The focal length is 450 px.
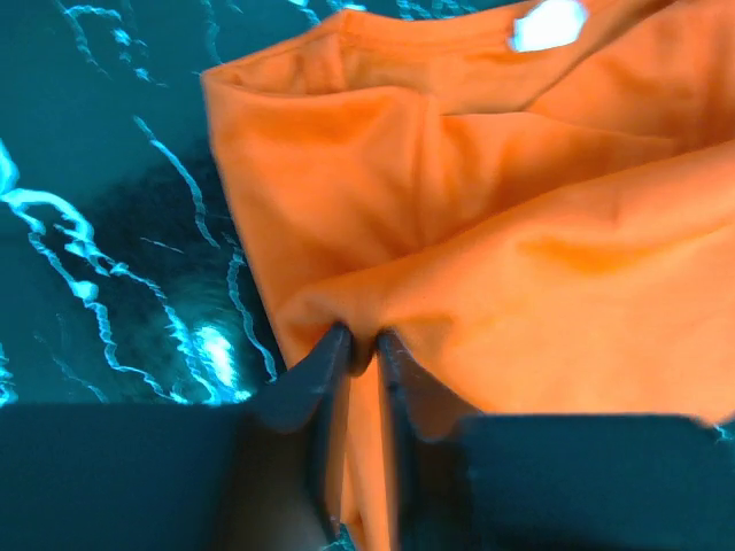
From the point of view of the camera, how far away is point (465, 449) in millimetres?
35

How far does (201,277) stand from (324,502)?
12.3 cm

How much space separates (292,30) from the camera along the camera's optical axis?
169mm

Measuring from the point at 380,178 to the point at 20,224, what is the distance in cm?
13.4

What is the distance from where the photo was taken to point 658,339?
0.634ft

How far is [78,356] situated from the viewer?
0.570ft

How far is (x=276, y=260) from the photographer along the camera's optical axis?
17.1cm

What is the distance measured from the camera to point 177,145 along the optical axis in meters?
0.168

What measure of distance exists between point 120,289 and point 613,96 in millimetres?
217

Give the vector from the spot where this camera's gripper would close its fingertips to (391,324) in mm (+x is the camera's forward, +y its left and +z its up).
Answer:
(3, -9, 4)

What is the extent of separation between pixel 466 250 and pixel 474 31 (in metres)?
0.089

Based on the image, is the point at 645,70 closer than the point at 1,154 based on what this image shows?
No

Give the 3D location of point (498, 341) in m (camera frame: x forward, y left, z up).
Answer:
(0.176, -0.051, -0.024)

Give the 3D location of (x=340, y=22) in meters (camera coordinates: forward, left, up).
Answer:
(0.164, 0.011, 0.095)

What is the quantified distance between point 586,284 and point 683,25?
11.4cm

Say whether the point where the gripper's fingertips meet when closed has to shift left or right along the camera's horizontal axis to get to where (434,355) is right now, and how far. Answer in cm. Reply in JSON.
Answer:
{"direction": "right", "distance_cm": 2.7}

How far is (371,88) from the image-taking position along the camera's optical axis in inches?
6.42

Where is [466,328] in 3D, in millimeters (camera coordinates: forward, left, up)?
(168, -37, -18)

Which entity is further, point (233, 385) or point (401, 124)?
point (233, 385)

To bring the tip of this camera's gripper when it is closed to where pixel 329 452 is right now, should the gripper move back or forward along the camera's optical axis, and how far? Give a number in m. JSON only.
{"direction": "back", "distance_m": 0.066}

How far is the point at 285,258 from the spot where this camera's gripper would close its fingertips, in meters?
0.046

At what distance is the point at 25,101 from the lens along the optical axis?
0.511 ft

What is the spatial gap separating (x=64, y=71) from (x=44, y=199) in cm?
4.6

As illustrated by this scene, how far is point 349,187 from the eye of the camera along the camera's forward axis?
0.170m
